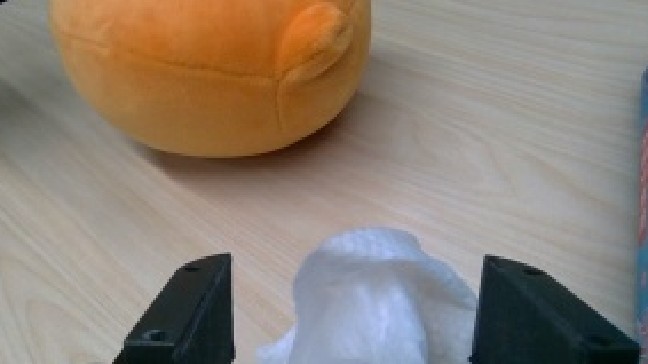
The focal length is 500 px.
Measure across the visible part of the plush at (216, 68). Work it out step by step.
True span ≈ 12.9 cm
Endpoints: (65, 68), (362, 68)
Span in the image = 362 − 65 = 297 px
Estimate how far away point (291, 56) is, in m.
0.19
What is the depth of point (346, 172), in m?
0.23
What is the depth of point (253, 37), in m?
0.18
